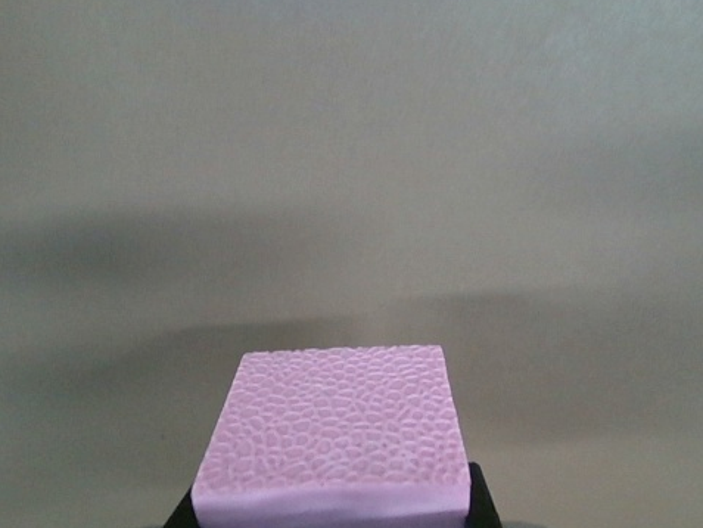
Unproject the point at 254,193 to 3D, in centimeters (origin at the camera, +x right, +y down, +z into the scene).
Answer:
(-4.2, -3.0, 25.0)

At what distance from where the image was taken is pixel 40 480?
0.964 feet

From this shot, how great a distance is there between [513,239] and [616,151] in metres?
0.06

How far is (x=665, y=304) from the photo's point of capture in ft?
0.83

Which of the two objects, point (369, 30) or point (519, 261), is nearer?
point (369, 30)

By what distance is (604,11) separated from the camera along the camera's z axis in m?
0.22

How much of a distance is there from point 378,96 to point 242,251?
0.293ft

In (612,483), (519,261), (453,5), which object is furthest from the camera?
(612,483)

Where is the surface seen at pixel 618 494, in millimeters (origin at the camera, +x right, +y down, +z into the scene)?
(135, 117, 278)

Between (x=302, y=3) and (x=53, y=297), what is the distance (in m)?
0.17

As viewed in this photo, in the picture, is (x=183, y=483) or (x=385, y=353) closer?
(x=385, y=353)

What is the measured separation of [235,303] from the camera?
0.26 m

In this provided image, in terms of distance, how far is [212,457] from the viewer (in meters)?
0.13

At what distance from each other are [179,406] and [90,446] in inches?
2.05

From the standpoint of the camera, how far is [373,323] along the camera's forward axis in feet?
0.86

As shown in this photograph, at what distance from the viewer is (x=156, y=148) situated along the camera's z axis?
0.25m

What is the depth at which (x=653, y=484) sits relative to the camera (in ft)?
0.90

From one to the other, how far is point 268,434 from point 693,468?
244 mm

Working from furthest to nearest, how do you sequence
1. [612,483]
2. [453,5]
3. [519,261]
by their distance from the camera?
1. [612,483]
2. [519,261]
3. [453,5]

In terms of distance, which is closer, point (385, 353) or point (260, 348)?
point (385, 353)

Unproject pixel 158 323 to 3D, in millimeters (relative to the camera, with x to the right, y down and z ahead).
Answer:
(-89, 28, 268)

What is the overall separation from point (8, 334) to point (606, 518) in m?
0.31

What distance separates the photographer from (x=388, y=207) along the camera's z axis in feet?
0.81
